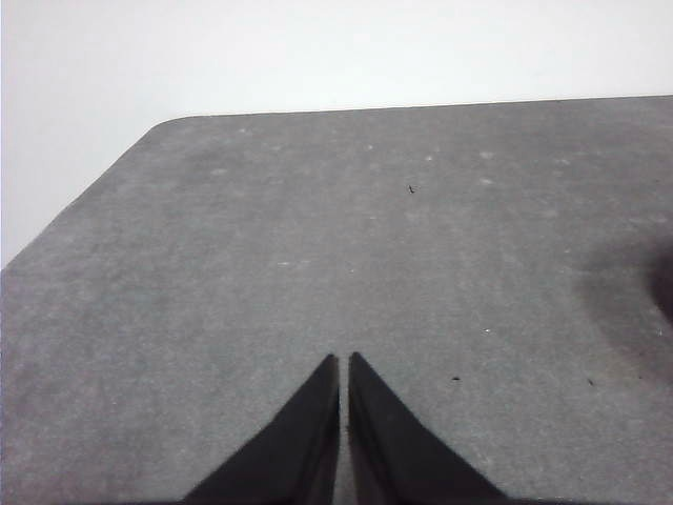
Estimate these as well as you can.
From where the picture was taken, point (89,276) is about 37.2 centimeters away.
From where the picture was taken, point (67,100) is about 68.4 centimeters away.
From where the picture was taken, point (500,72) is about 68.0 centimeters away.
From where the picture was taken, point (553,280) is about 34.1 centimeters away.
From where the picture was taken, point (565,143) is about 56.0 centimeters away.
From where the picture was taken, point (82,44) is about 64.6 centimeters away.
